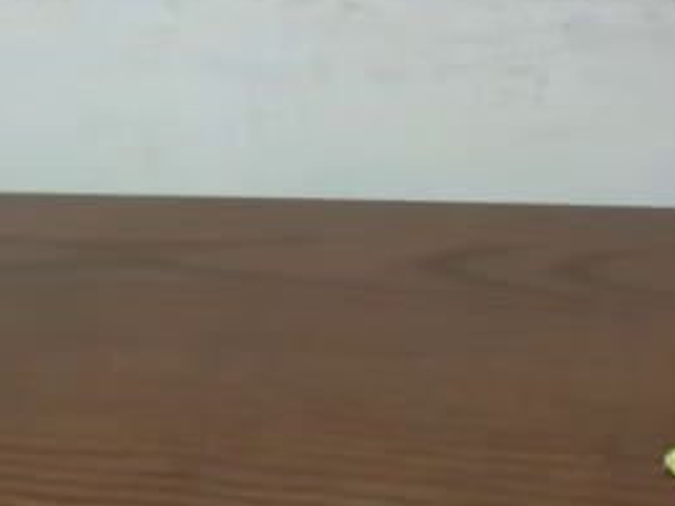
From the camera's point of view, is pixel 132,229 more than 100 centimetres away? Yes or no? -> No.
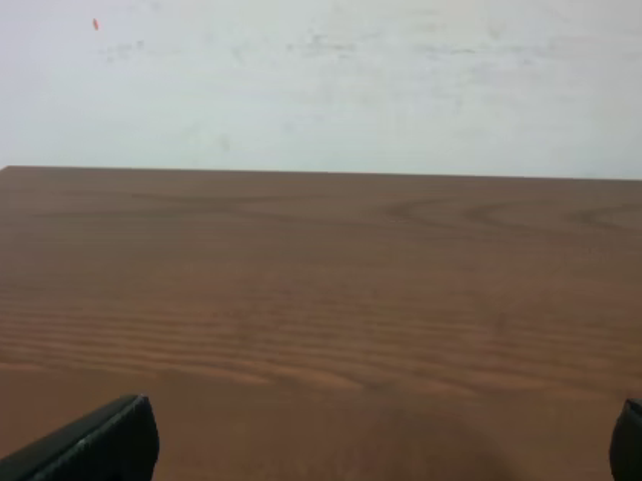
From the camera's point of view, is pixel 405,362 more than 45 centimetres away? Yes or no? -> No.
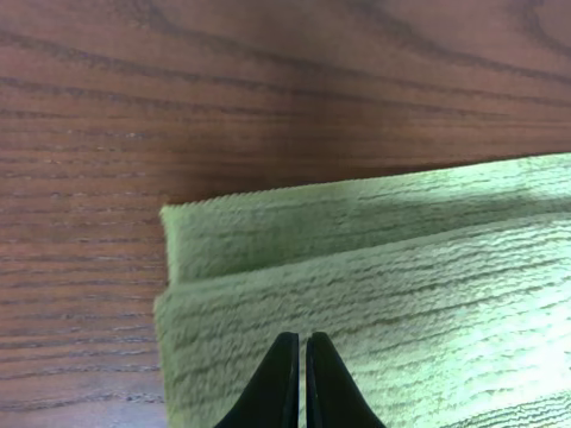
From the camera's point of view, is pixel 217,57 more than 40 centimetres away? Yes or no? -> No.
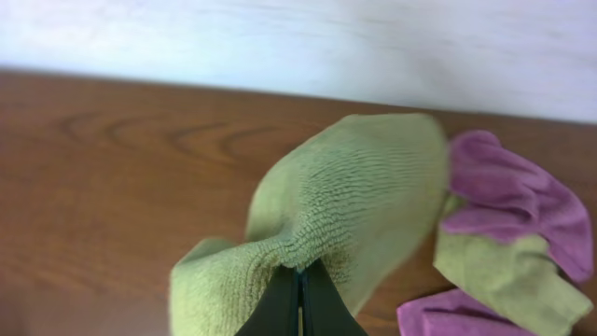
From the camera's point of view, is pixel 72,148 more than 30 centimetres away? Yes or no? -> Yes.
